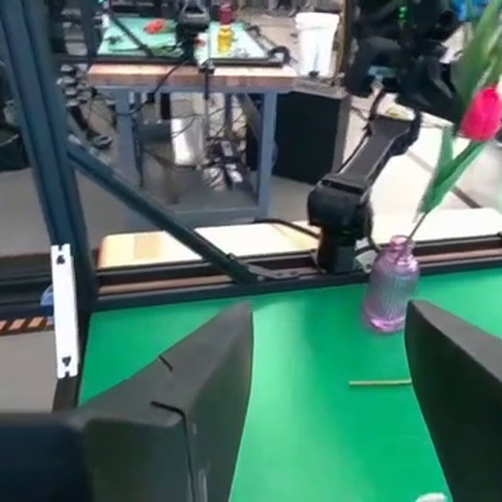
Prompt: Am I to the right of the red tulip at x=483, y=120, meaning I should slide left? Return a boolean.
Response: false

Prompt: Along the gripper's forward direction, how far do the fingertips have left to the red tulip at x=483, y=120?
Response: Roughly 394 mm ahead of the tips.

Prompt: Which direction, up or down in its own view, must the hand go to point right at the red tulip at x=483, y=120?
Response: Move up in the image.

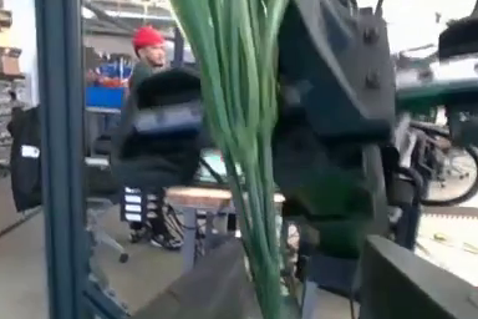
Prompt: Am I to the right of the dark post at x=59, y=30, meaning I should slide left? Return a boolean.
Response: true

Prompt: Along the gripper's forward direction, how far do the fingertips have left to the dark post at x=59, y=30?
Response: Roughly 317 mm ahead of the tips.

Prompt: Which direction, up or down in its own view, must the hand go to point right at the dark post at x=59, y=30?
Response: Move up in the image.

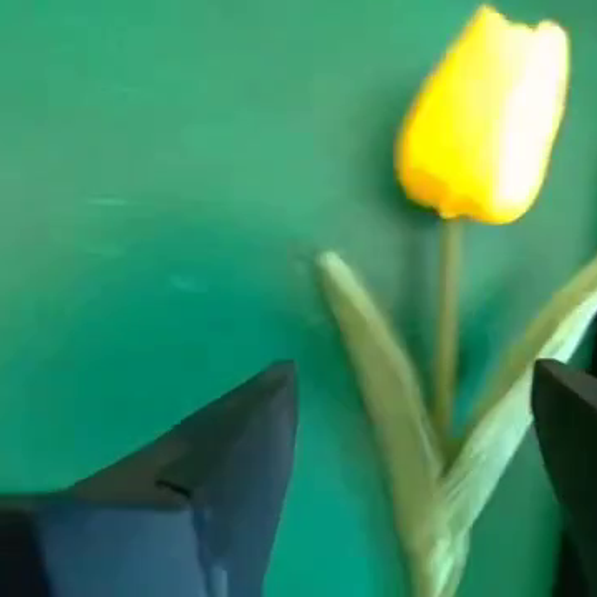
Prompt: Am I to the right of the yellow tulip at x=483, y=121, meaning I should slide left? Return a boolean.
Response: false

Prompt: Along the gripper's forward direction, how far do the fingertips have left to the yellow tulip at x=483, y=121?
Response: Roughly 27 mm ahead of the tips.

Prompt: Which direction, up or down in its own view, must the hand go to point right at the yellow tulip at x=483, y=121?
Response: Move up in the image.

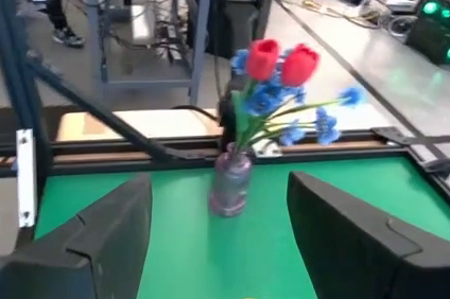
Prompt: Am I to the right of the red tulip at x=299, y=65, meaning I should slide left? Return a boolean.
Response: false

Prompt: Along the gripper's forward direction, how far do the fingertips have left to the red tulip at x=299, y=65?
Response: Roughly 243 mm ahead of the tips.

